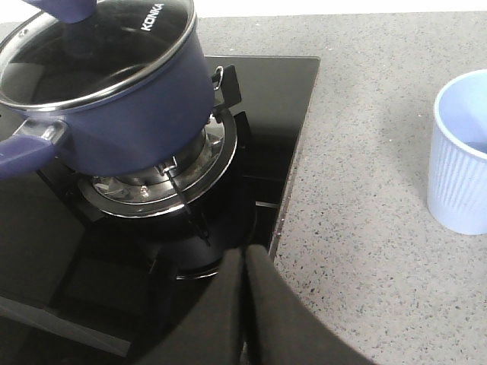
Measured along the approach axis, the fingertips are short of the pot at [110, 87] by 15.5 centimeters.
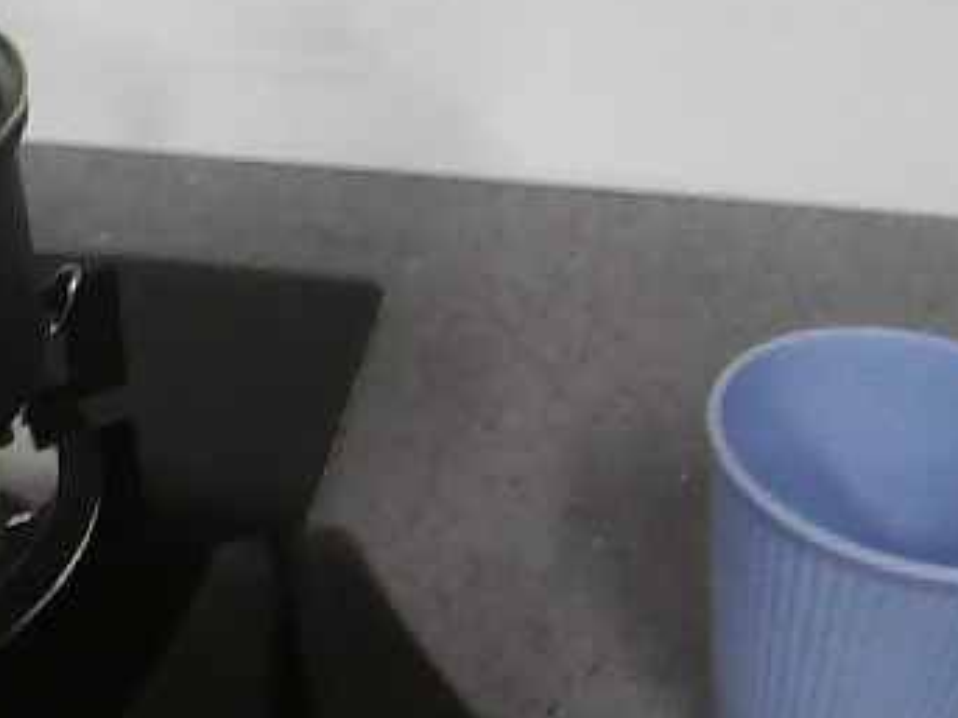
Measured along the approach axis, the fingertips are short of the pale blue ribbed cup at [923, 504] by 18.7 centimeters.
